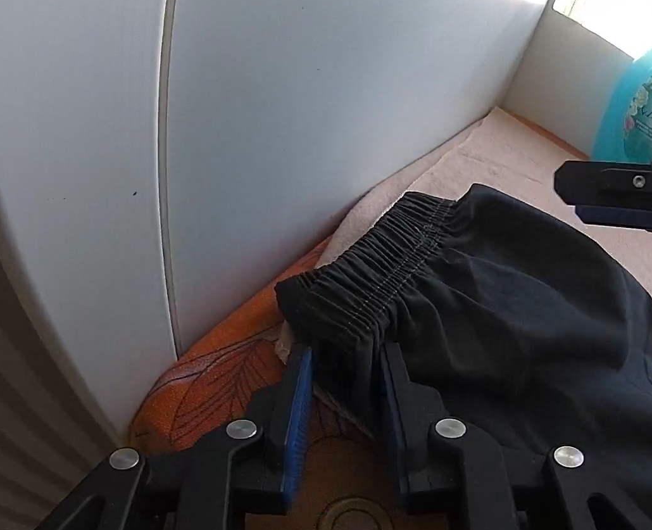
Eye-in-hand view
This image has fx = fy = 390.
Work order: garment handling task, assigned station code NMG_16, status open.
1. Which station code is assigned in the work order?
NMG_16
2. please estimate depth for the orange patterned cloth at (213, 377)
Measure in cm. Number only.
13.1
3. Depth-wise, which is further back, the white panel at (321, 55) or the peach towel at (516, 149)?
peach towel
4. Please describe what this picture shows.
A dark garment with a gathered elastic edge lies near gripper jaws, on top of a pale cloth and an orange patterned fabric, beside white panels and a partly visible turquoise object.
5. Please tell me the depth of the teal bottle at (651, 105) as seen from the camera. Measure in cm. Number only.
35.4
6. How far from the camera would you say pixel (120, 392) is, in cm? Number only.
10.8
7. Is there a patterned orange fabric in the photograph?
Yes, there is.
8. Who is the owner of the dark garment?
The photograph does not indicate who owns the garment.
